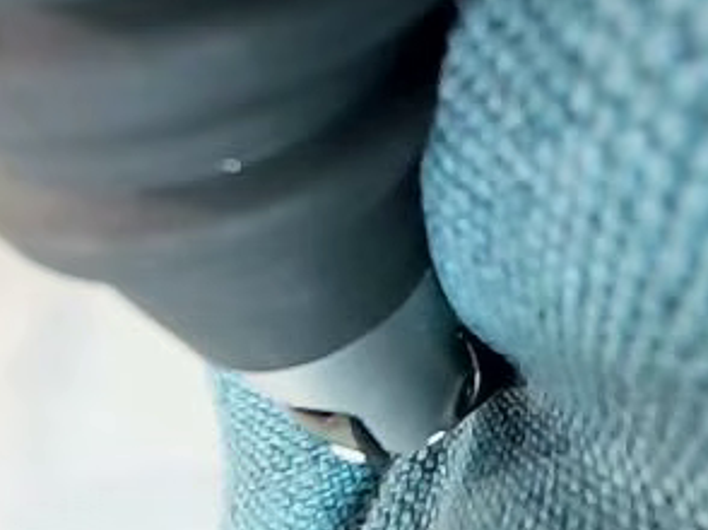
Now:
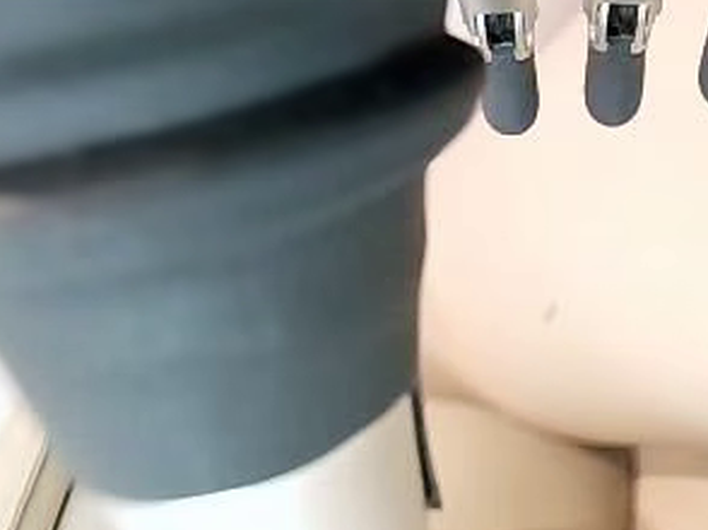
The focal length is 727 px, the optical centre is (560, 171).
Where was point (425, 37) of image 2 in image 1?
on the gripper
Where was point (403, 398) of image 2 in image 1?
on the gripper
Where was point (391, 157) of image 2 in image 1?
on the gripper
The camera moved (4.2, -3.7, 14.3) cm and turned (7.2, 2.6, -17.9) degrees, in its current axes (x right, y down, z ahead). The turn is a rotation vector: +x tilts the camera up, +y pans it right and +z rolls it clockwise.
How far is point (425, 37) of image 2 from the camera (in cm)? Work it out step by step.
In image 1: it moves with the camera, so can't triangulate
Depth by eye ≈ 6.3 cm
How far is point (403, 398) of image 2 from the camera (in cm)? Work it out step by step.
In image 1: it moves with the camera, so can't triangulate
Depth by eye ≈ 7.5 cm
